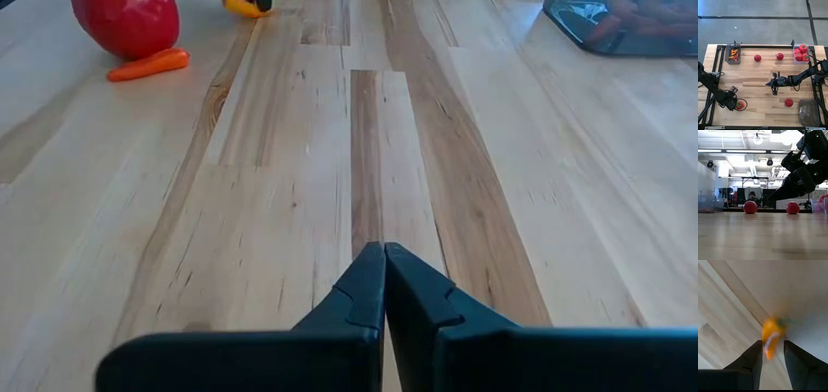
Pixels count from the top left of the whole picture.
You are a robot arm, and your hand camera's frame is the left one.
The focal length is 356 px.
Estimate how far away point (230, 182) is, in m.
0.197
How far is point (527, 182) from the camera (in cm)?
21.1
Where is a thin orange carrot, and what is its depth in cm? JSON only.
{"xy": [148, 65], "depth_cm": 25.5}
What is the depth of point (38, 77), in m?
0.251
